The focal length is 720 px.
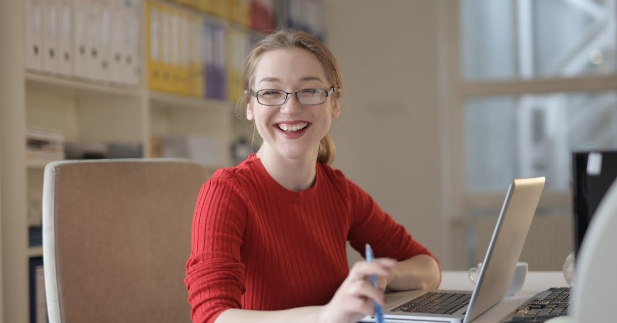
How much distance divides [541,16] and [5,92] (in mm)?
3497

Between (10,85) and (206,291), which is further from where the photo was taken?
(10,85)

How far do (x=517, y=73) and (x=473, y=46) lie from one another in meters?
0.33

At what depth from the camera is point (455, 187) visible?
4725 mm

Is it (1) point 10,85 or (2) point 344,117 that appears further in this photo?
(2) point 344,117

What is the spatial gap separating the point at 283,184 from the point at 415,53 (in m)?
3.28

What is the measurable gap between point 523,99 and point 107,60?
2902 millimetres

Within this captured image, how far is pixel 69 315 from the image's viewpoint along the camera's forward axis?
148cm

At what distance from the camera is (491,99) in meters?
4.72

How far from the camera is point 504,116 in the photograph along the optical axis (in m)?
4.72

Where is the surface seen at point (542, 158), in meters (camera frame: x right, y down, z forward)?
(1.52, -0.02, 4.67)

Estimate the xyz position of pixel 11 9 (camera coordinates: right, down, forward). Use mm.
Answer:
(-937, -480, 2282)

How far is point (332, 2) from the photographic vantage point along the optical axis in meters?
4.76

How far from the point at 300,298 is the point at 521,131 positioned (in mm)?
3594

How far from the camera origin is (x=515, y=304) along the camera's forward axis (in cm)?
138

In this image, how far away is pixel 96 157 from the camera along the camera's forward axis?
9.00 ft

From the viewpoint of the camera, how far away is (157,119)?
11.5 feet

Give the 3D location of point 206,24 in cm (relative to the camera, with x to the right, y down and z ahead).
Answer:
(-48, -64, 337)

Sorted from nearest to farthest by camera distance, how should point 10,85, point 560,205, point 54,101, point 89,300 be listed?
point 89,300
point 10,85
point 54,101
point 560,205

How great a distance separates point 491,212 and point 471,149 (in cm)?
44

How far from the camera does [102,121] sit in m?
2.96

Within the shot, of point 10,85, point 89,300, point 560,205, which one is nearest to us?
point 89,300
